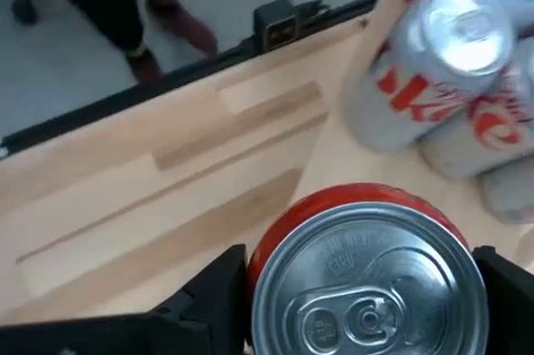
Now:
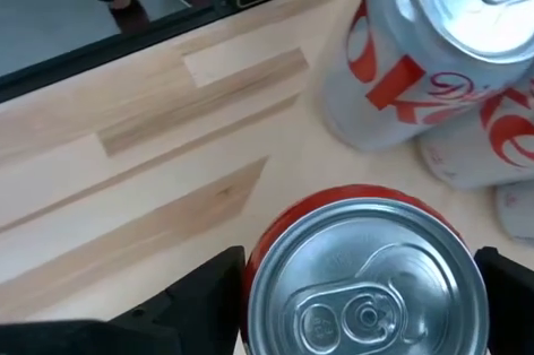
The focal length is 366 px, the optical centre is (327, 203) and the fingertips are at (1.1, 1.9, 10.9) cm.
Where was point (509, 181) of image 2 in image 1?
[492, 165]
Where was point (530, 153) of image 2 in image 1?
[503, 137]
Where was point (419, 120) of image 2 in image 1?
[426, 118]
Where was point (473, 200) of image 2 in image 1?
[466, 186]
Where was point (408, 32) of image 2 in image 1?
[418, 58]
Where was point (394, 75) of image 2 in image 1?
[409, 86]
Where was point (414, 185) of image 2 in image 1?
[421, 178]
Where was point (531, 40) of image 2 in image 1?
[494, 61]
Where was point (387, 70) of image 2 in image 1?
[405, 84]
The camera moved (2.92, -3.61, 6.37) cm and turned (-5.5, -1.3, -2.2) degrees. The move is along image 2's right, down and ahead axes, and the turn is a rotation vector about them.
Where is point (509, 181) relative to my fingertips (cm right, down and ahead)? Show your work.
Match in image 1: (492, 165)
Lens distortion: small
With the camera's turn undone = (492, 165) rotated by (5.5, 1.3, 2.2) degrees = (507, 135)
Shift in y = 135 - 181 = -46 px
Pixels from centre = 135 - 203 = -68 px
Depth = (focal length · move down - pixels from centre · move ahead) / shift = (366 · (-3.61) - (-68) · 6.37) / (-46) = (-1321.26 - (-433.16)) / (-46) = -888.1 / (-46) = 19.3 cm
Right of the camera = (x - centre x) · depth / focal length = (509 - 327) · 19.3 / 366 = 9.6 cm
Down from the camera = (y - centre y) · depth / focal length = (181 - 203) · 19.3 / 366 = -1.2 cm
From the fingertips = (right, down, depth) - fingertips = (9.6, -1.2, 19.3) - (1.1, 1.9, 10.9) = (8.5, -3.1, 8.4) cm
Between the fingers? no
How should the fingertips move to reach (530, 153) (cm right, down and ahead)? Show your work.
Match in image 1: (503, 137)
Lens distortion: small
With the camera's turn undone = (503, 137) rotated by (5.5, 1.3, 2.2) degrees = (520, 106)
Shift in y = 106 - 153 = -47 px
Pixels from centre = 106 - 203 = -97 px
Depth = (focal length · move down - pixels from centre · move ahead) / shift = (366 · (-3.61) - (-97) · 6.37) / (-47) = (-1321.26 - (-617.89)) / (-47) = -703.37 / (-47) = 15.0 cm
Right of the camera = (x - centre x) · depth / focal length = (530 - 327) · 15.0 / 366 = 8.3 cm
Down from the camera = (y - centre y) · depth / focal length = (153 - 203) · 15.0 / 366 = -2.0 cm
From the fingertips = (right, down, depth) - fingertips = (8.3, -2.0, 15.0) - (1.1, 1.9, 10.9) = (7.2, -3.9, 4.1) cm
Between the fingers? no
